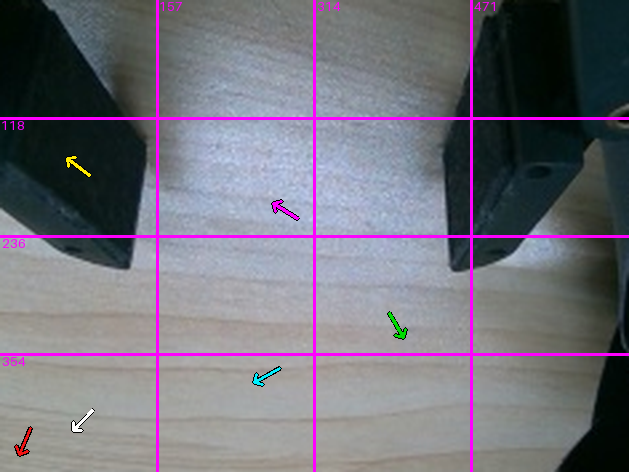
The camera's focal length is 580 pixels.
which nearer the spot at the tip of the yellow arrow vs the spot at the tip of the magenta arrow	the spot at the tip of the yellow arrow
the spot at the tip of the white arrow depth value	15.0 cm
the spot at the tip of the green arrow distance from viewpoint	13.2 cm
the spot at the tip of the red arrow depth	15.5 cm
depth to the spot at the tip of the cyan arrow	14.0 cm
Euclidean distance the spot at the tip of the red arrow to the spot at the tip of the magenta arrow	10.1 cm
